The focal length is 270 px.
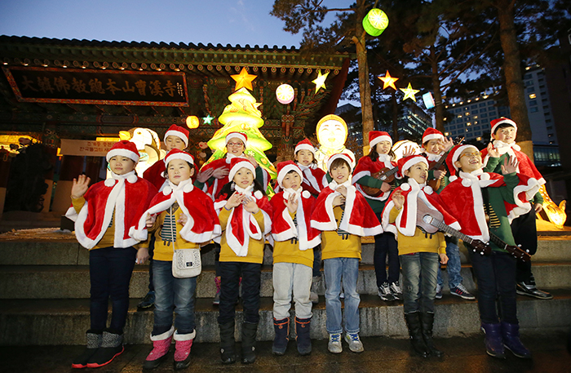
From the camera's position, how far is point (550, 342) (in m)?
2.99

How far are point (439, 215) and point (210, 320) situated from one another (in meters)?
2.74

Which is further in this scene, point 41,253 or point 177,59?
point 177,59

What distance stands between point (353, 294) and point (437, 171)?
182 centimetres

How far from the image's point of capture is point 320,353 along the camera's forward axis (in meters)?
2.76

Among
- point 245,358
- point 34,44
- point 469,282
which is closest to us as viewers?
point 245,358

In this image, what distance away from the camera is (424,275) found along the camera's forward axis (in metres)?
2.81

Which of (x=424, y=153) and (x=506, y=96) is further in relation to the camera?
(x=506, y=96)

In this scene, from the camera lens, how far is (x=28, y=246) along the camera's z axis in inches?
167

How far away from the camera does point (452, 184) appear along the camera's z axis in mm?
2975

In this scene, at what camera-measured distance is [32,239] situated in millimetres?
4637

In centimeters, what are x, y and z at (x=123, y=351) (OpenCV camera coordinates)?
(-170, 173, 284)

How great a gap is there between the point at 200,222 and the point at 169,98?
27.4ft

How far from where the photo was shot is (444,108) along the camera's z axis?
1370 centimetres

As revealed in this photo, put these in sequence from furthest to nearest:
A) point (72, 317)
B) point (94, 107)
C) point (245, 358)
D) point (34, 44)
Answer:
point (94, 107) → point (34, 44) → point (72, 317) → point (245, 358)

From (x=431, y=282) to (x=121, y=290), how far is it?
3.17m

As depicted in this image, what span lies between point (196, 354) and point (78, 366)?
3.40 feet

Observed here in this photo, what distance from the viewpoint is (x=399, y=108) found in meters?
18.0

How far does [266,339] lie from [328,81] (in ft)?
26.7

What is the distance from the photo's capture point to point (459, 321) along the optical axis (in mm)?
3240

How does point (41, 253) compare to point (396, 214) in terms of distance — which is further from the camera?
point (41, 253)

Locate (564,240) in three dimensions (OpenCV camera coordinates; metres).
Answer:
(4.59, 0.89, 4.46)

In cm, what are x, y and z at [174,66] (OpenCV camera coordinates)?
(-340, -369, 834)
